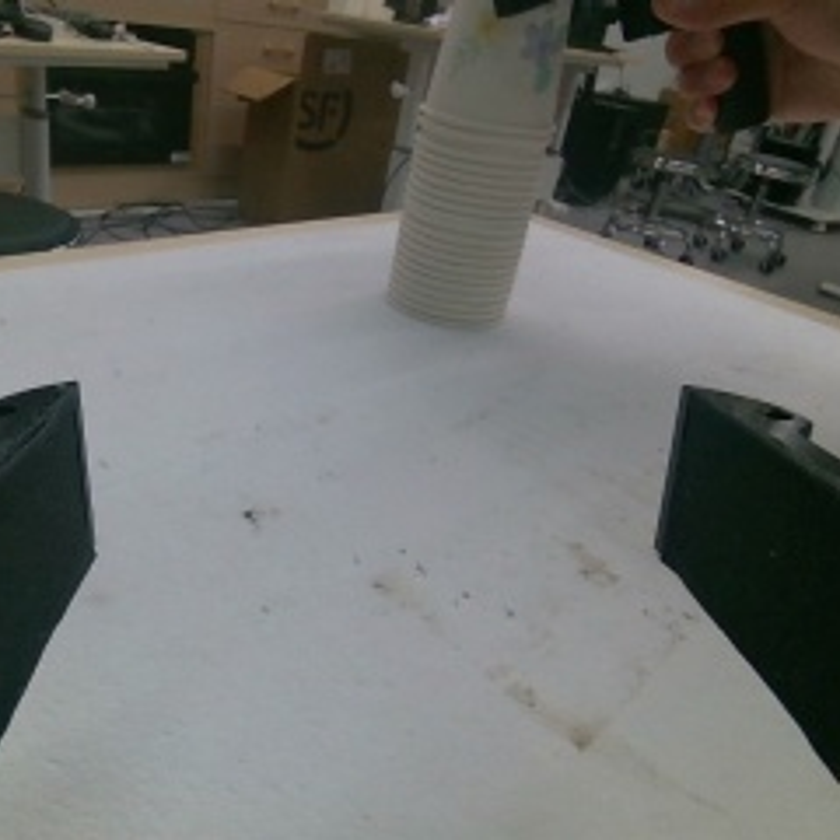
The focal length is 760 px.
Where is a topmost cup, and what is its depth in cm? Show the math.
Position in the image: (495, 78)
Opposite edges: (442, 49), (560, 68)
Apparent span = √((560 − 442)² + (68 − 49)²) = 120 px
True span ≈ 5.9 cm
Distance from the camera = focal length × true span ÷ apparent span = 760 × 5.9 ÷ 120 = 37.4 cm
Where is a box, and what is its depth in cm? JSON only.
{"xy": [320, 113], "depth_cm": 264.1}
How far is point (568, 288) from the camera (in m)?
0.53
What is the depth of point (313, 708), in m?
0.19
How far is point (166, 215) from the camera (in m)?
2.86
